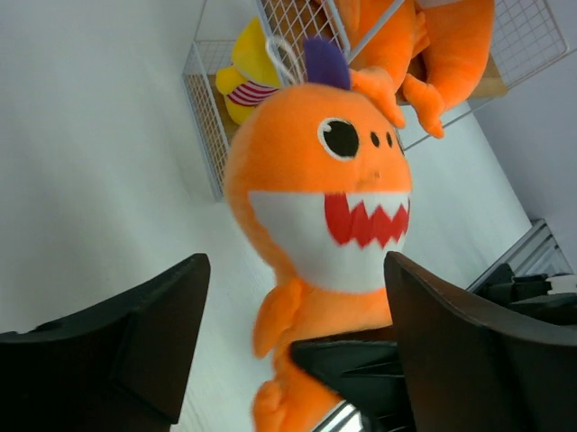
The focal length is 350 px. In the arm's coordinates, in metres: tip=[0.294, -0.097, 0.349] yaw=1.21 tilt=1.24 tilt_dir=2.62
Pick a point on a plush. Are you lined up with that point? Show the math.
Plush: at (322, 202)
Spot straight below the gripper: (181, 311)
Error right in the picture ~ 0.017 m
Error up in the picture ~ 0.032 m
Picture right, in the arm's axes = (cos(yaw), sin(yaw)) = (cos(1.21), sin(1.21)) = (0.353, 0.936)
Picture up, in the arm's axes = (-sin(yaw), cos(yaw)) = (-0.936, 0.353)
Move = error right * picture right + error up * picture up = 0.017 * (0.353, 0.936) + 0.032 * (-0.936, 0.353) = (-0.024, 0.027) m
Goal = tip + move = (0.294, -0.097) + (-0.024, 0.027) = (0.270, -0.070) m
Length of the move = sqrt((-0.024)**2 + 0.027**2) = 0.036 m
Lined up (within 0.02 m)? 0.036 >= 0.02, so no
